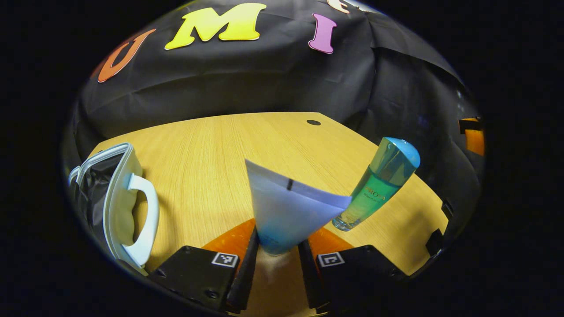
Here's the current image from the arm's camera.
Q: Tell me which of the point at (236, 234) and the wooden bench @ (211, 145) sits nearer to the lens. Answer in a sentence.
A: For the point at (236, 234) versus the wooden bench @ (211, 145), closer to the camera is the point at (236, 234).
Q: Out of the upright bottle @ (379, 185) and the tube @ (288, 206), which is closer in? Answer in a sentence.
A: When the upright bottle @ (379, 185) and the tube @ (288, 206) are compared by distance to the camera, the closer is the tube.
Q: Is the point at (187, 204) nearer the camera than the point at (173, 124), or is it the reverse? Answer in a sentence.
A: Of the point at (187, 204) and the point at (173, 124), nearest the camera position is the point at (187, 204).
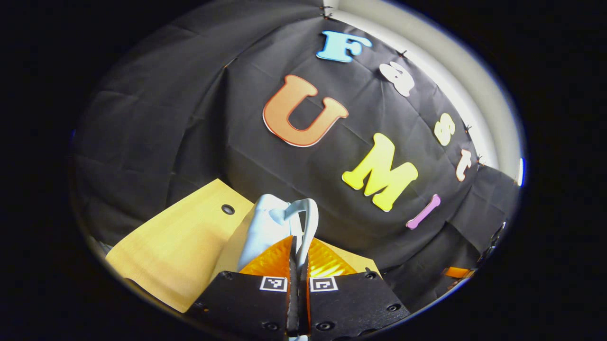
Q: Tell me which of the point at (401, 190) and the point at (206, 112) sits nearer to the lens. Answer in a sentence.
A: For the point at (401, 190) versus the point at (206, 112), closer to the camera is the point at (206, 112).
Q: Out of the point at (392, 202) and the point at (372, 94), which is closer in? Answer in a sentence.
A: When the point at (392, 202) and the point at (372, 94) are compared by distance to the camera, the closer is the point at (372, 94).
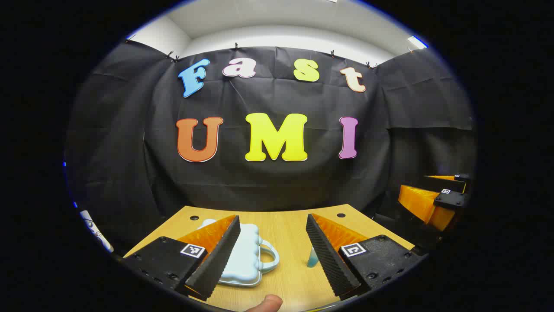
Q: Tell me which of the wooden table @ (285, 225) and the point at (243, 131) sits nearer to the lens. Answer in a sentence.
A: For the wooden table @ (285, 225) versus the point at (243, 131), closer to the camera is the wooden table @ (285, 225).
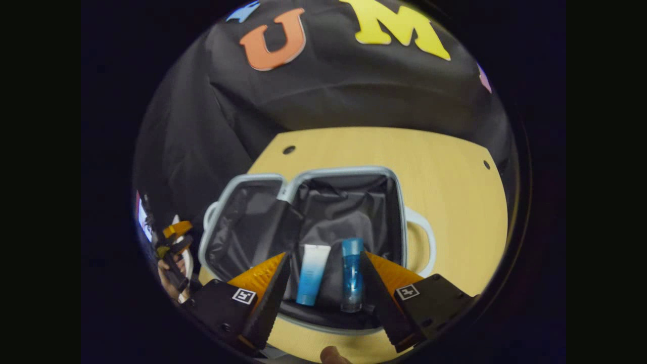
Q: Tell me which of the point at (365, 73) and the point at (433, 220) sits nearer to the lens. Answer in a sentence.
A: For the point at (365, 73) versus the point at (433, 220), closer to the camera is the point at (433, 220).
